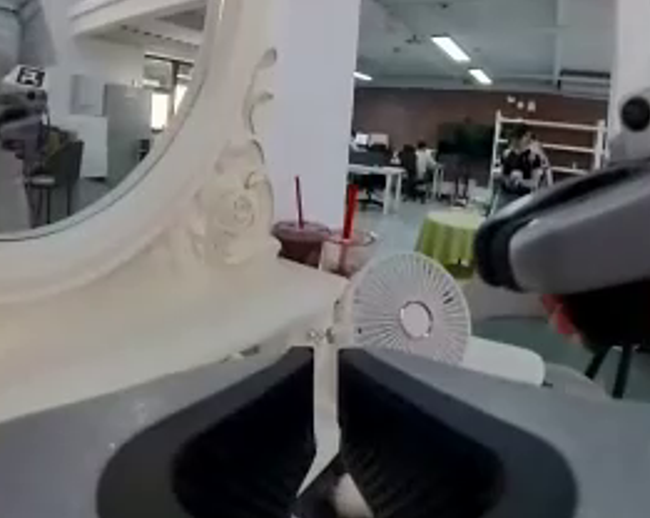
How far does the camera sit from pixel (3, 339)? 29.5 cm.
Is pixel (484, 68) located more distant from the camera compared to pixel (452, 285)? Yes.
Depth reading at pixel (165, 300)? 44.4 cm.
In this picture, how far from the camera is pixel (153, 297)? 43.0 cm.
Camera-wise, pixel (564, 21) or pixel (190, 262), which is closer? Pixel (190, 262).
